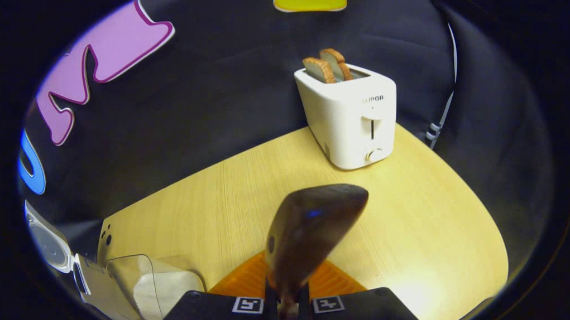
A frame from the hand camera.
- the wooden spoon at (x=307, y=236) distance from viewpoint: 2.4in
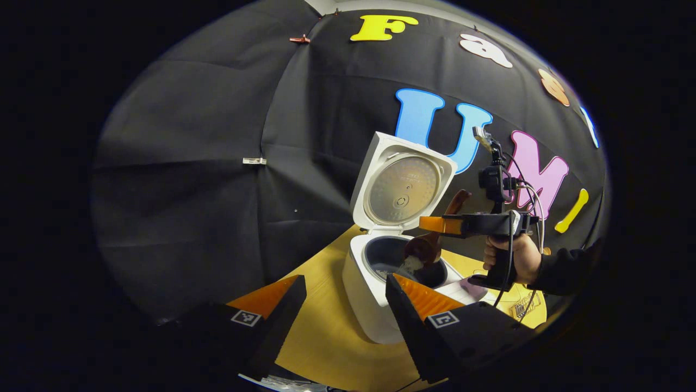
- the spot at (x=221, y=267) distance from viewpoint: 20.7in
